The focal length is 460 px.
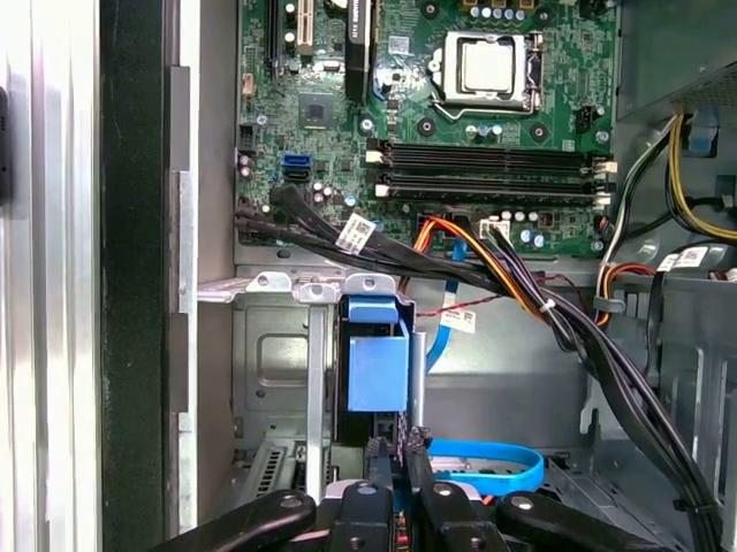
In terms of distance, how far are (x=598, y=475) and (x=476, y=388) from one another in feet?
0.33

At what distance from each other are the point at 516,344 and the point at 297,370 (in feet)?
0.51

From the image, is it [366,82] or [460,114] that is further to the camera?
[460,114]

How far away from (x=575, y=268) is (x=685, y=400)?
0.10 meters

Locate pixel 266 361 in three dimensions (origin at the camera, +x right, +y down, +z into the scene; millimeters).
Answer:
(-68, 54, 310)

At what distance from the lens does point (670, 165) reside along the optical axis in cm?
28.4

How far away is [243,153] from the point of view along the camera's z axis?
283mm

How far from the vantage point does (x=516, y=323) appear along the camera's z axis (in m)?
0.32

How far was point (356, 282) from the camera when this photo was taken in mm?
156

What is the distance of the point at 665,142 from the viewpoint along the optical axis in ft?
0.96

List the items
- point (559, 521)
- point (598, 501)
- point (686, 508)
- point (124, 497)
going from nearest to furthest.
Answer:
point (559, 521) < point (124, 497) < point (686, 508) < point (598, 501)

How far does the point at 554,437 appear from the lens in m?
0.33

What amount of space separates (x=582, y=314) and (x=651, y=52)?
17.2cm

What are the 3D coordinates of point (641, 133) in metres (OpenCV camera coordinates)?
(0.190, -0.102, 0.311)

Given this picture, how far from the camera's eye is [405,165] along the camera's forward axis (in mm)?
282

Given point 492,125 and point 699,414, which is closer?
point 699,414

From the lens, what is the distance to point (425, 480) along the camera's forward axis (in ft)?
0.40

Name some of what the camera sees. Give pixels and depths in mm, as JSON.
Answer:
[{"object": "disk", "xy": [378, 374], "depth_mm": 158}, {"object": "drive cage", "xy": [270, 345], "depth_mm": 310}, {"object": "motherboard", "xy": [426, 115], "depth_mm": 292}]
